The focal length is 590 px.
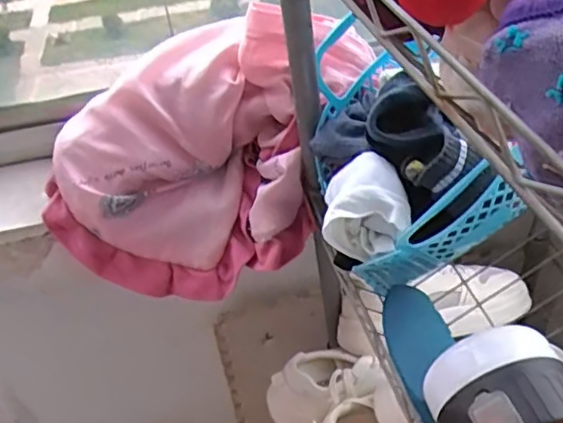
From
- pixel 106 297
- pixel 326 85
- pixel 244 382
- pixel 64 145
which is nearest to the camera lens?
pixel 326 85

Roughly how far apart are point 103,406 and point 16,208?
1.920 ft

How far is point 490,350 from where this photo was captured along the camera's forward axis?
448 mm

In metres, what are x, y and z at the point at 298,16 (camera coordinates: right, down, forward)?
(0.015, -0.167, 0.507)

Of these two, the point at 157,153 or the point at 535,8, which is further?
the point at 157,153

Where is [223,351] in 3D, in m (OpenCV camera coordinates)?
(-0.109, 0.264, 1.121)

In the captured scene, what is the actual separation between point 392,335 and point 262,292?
45.0 cm

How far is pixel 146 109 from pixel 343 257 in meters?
0.273

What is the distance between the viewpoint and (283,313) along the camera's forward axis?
3.472 feet

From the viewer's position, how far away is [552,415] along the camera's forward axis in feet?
1.323

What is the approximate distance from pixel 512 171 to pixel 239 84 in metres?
0.446

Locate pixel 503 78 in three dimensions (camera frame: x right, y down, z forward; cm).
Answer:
(10.0, -6.0, 26.7)

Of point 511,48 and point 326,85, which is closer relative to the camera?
point 511,48

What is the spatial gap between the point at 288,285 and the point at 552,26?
2.580 feet

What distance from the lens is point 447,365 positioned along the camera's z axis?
0.461 m

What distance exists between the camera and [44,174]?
2.346ft

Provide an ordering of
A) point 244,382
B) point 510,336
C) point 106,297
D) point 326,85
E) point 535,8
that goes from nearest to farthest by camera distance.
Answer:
point 535,8, point 510,336, point 326,85, point 106,297, point 244,382

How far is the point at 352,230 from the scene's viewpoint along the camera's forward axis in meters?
0.507

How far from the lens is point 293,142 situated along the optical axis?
2.046 ft

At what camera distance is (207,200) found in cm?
66.4

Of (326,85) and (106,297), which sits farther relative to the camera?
(106,297)

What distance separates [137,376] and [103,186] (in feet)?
1.968

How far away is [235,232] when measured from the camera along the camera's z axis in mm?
665
